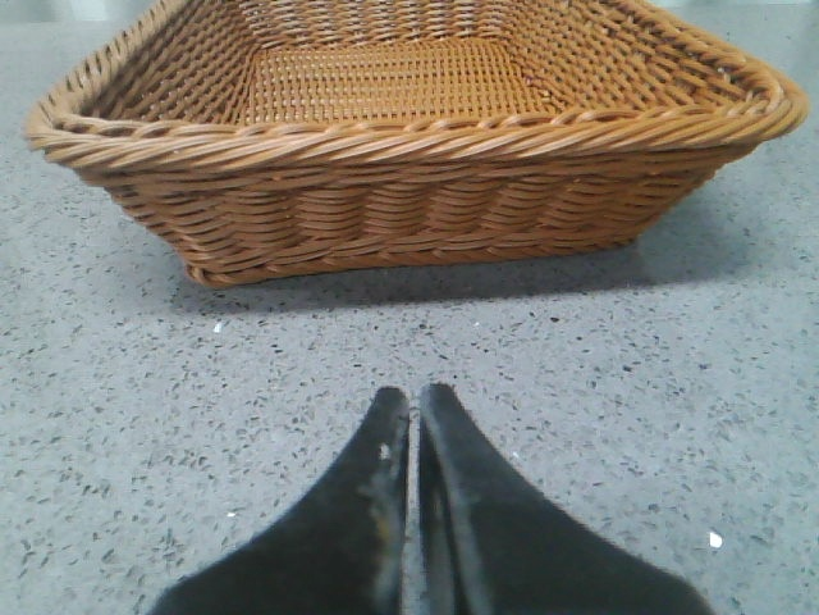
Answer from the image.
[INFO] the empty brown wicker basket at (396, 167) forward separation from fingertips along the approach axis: 89 mm
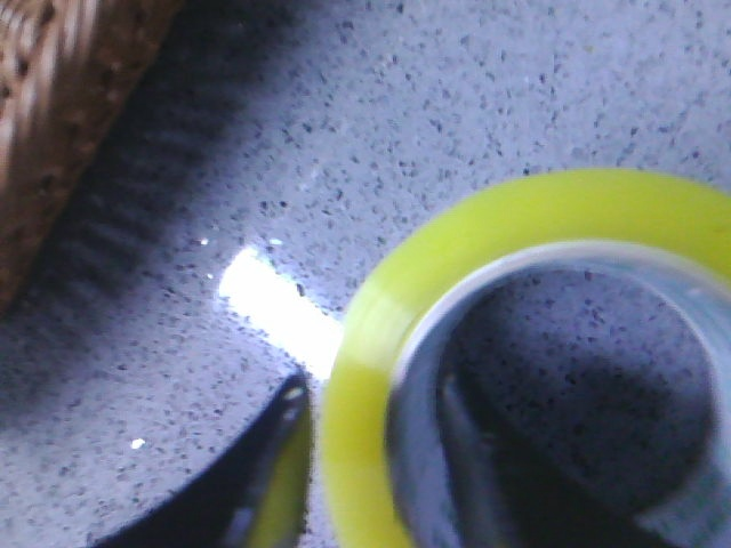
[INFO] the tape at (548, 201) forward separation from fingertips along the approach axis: 22 mm
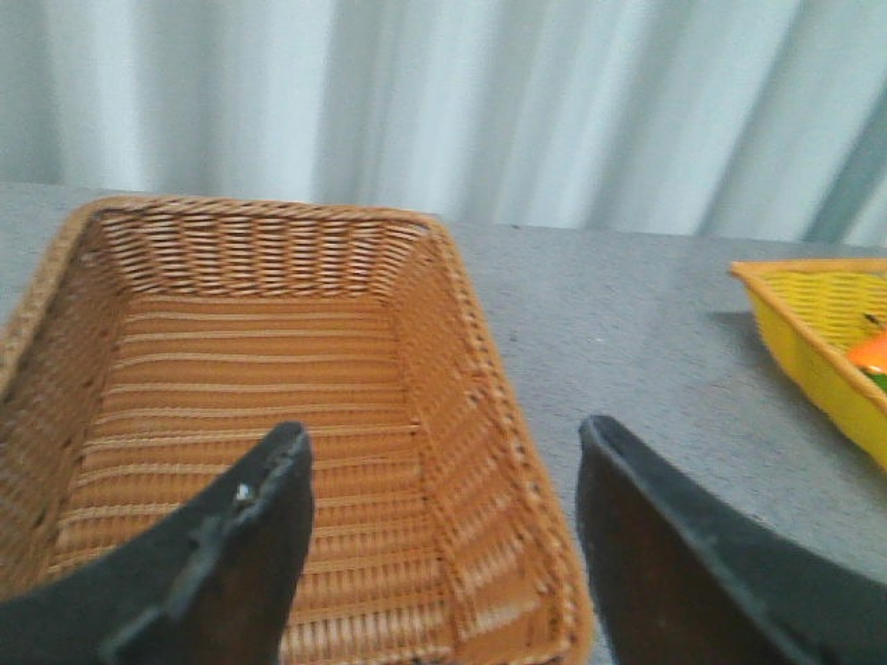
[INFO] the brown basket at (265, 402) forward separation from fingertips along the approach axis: 242 mm
